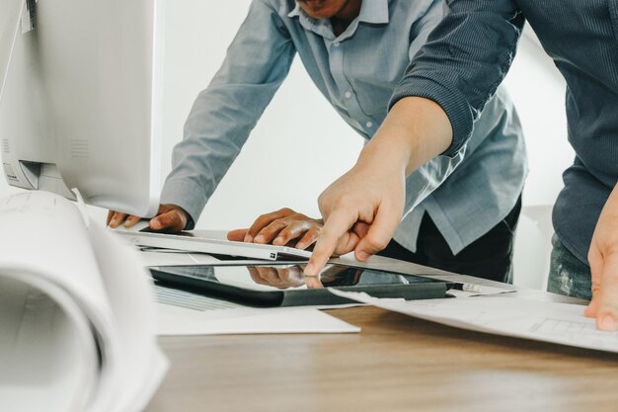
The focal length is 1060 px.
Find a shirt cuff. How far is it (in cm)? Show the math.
Location: (445, 103)
Edges: (405, 78), (471, 133)
Size in the image = √((471 − 405)² + (133 − 78)²) = 86 px
Real size ≈ 9.0 cm
Distance from the camera = focal length × real size ÷ size in the image = 1060 × 9.0 ÷ 86 = 110.9 cm
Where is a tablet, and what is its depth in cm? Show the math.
Location: (294, 284)
Edges: (152, 275), (448, 287)
Size in the image = √((448 − 152)² + (287 − 275)²) = 296 px
Real size ≈ 25.2 cm
Distance from the camera = focal length × real size ÷ size in the image = 1060 × 25.2 ÷ 296 = 90.2 cm
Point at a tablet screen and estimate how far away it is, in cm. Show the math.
Location: (290, 276)
Edges: (152, 268), (442, 282)
Size in the image = √((442 − 152)² + (282 − 268)²) = 290 px
Real size ≈ 25.7 cm
Distance from the camera = focal length × real size ÷ size in the image = 1060 × 25.7 ÷ 290 = 93.9 cm
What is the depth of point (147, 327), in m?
0.585
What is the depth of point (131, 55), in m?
1.052
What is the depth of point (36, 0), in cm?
123.3
